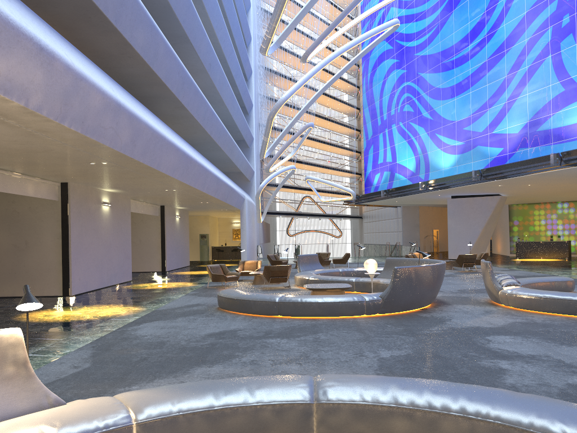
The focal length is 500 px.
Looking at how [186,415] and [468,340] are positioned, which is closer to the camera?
[186,415]

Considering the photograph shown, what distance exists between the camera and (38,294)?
15073 mm

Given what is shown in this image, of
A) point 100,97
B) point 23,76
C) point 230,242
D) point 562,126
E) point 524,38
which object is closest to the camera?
point 23,76

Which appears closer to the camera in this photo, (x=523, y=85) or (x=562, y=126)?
(x=562, y=126)

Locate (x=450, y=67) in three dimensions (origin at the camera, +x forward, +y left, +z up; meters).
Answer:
(29.02, -9.41, 9.65)

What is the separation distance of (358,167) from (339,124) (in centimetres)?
616

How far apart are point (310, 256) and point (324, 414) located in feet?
48.3

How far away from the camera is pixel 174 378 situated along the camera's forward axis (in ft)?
19.2

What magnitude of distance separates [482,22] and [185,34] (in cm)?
1644

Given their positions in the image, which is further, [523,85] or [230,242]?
[230,242]

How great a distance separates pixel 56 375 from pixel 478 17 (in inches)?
1086

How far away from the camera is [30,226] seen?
49.5 feet

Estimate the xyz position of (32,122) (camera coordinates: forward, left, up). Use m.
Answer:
(7.57, 3.87, 1.69)

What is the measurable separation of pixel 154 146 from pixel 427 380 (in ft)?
31.8

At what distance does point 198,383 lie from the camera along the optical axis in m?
4.16

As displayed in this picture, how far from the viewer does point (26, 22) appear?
6.34 meters

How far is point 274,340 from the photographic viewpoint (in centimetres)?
786

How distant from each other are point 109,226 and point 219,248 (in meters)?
20.3

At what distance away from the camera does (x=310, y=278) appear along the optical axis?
50.3 feet

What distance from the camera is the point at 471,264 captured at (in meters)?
21.3

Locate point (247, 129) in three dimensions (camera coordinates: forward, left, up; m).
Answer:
(34.15, 2.83, 7.12)

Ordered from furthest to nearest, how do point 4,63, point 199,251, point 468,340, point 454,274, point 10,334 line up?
1. point 199,251
2. point 454,274
3. point 468,340
4. point 4,63
5. point 10,334

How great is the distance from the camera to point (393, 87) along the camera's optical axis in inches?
1408
